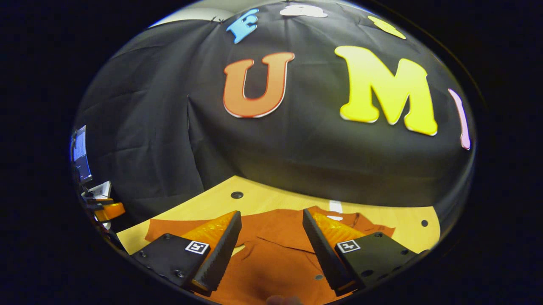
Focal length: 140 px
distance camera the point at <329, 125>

0.361 m

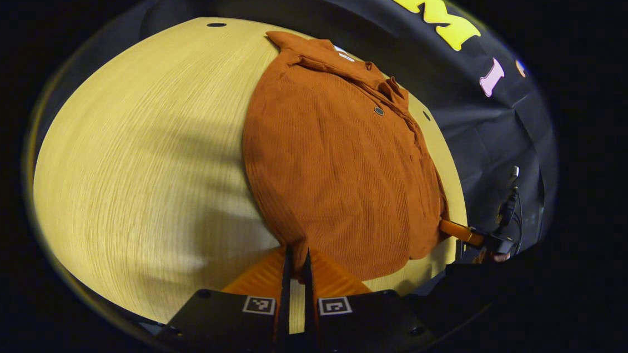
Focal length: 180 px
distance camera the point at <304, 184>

0.158 m

